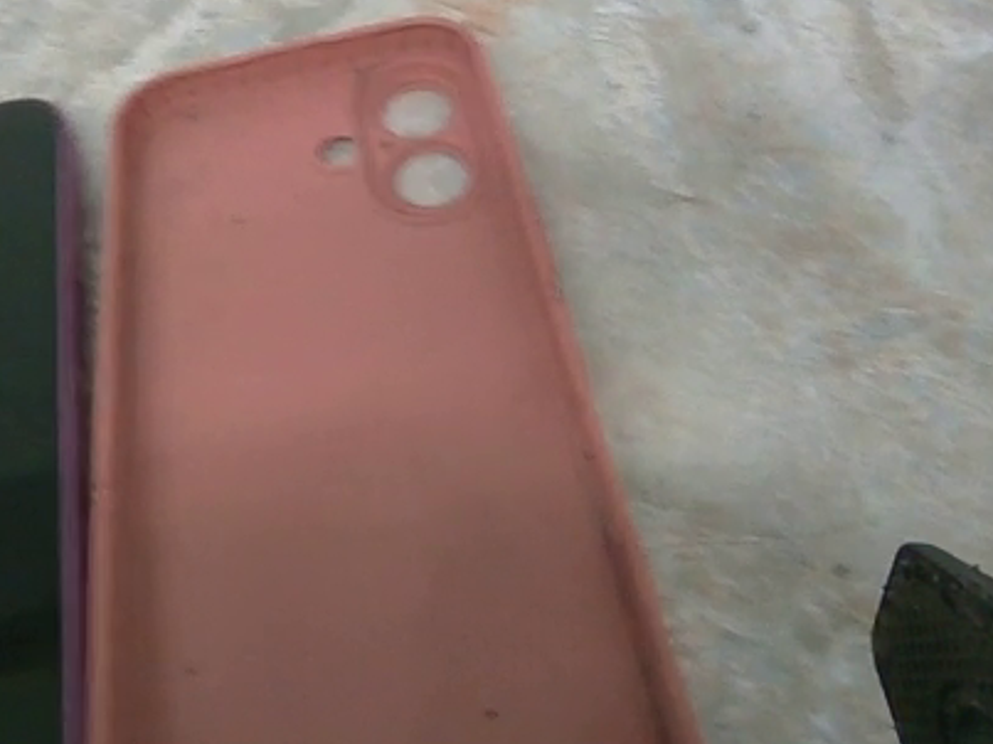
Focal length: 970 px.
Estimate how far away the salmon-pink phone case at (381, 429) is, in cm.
14.8
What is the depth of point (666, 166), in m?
0.179
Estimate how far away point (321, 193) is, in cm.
18.2
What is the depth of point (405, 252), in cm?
17.3
